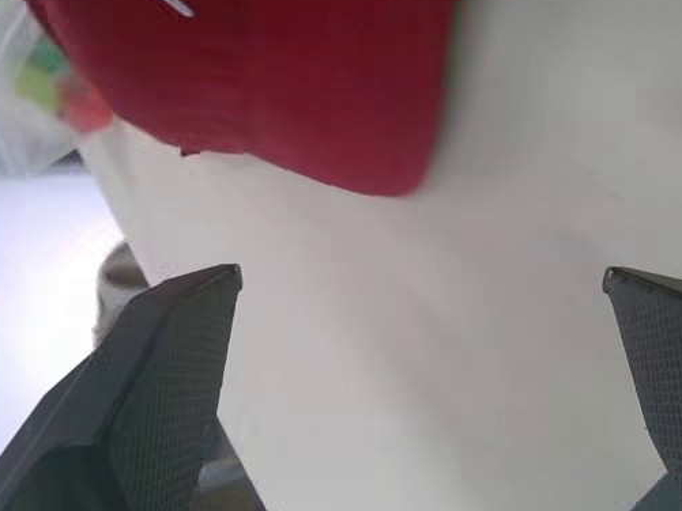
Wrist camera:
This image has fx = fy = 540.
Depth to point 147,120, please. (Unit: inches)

10.3 inches

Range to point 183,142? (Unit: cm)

28.2 centimetres

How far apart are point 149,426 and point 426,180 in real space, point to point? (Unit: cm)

14.2 centimetres

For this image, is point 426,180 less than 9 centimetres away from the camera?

nope

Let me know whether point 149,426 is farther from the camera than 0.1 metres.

nope

